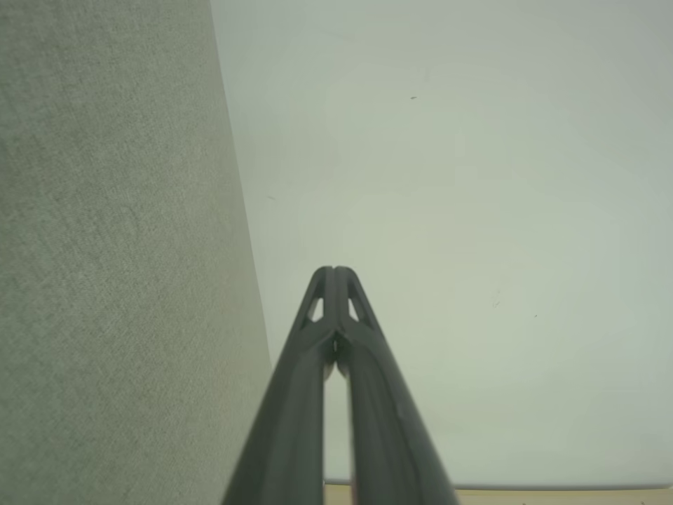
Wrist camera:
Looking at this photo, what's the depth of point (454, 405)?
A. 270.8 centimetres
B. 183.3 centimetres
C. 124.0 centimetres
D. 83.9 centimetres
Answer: D
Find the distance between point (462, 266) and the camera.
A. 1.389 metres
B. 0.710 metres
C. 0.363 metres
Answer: B
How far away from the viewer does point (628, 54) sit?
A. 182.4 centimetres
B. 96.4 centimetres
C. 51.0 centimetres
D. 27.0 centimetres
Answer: C
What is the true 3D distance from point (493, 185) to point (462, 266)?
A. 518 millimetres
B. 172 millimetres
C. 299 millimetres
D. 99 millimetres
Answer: B
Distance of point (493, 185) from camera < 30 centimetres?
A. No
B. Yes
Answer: A
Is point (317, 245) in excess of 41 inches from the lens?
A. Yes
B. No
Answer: B
